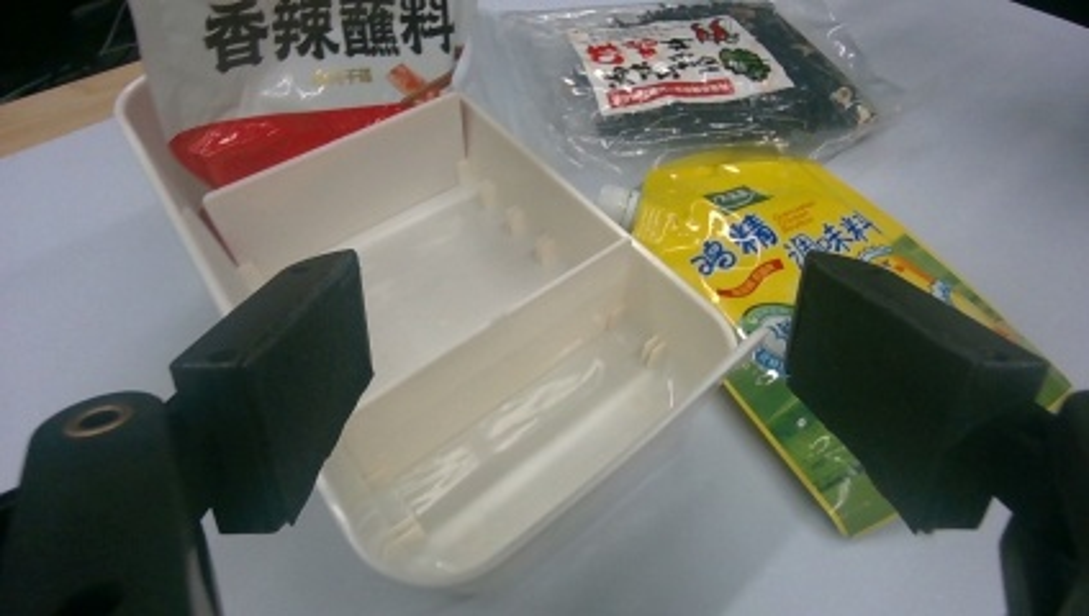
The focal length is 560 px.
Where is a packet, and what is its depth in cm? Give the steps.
Position in the image: (278, 73)
Edges: (152, 93), (435, 93)
Size in the image = 435 - 152 = 283 px
Physical size ≈ 11.5 cm
Distance = focal length * physical size / size in the image = 560 * 11.5 / 283 = 22.8 cm
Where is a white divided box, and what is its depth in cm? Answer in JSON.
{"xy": [550, 347], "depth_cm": 23.3}
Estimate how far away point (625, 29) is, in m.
0.380
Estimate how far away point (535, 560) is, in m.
0.206
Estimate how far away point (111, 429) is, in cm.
6.4
